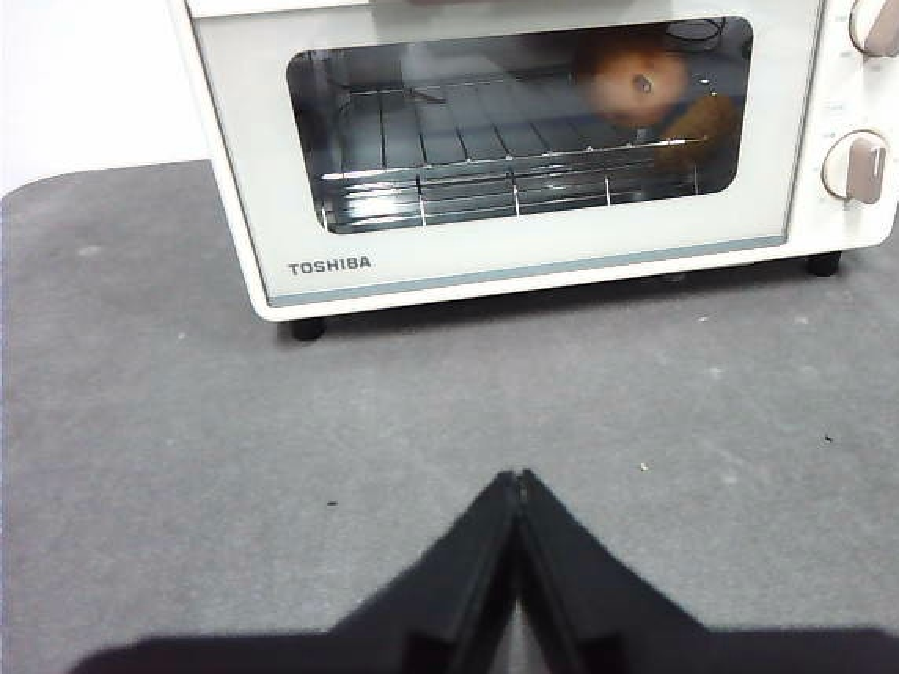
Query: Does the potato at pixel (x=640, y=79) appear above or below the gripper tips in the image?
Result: above
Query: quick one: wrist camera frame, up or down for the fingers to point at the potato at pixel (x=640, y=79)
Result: up
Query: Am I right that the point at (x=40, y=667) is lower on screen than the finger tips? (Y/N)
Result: Y
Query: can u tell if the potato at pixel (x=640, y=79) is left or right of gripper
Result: right
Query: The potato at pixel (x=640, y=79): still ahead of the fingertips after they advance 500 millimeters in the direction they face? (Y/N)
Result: N
